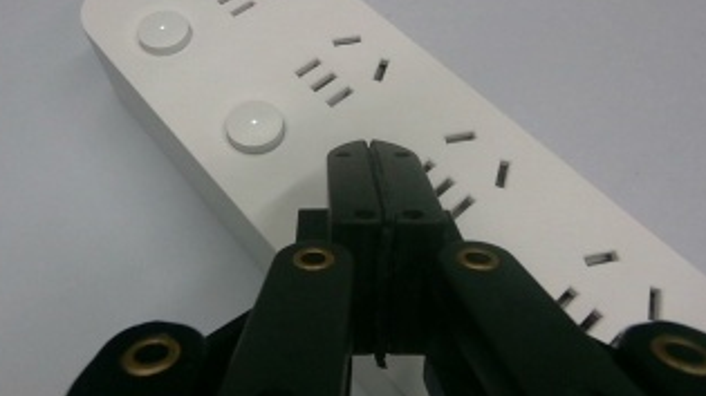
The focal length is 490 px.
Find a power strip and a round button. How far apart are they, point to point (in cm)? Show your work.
Power strip: at (263, 72), depth ≈ 13.1 cm
Round button: at (256, 119), depth ≈ 12.2 cm
Gap across the image ≈ 1.4 cm
Depth gap = 13.1 - 12.2 = 0.9 cm
Total distance = sqrt(gap across the image^2 + depth gap^2) = sqrt(1.4^2 + 0.9^2) = 1.7 cm
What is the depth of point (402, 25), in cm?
17.9
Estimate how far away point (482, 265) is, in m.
0.075
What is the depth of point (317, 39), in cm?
13.6
